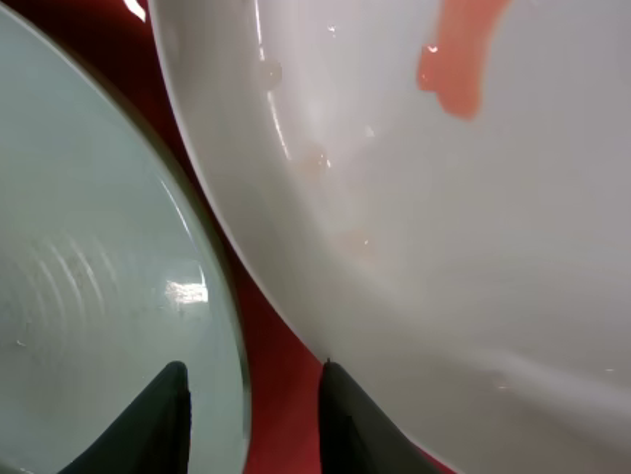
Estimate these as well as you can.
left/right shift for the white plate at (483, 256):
right 0.043 m
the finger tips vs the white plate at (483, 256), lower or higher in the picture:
lower
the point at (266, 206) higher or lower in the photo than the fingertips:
higher
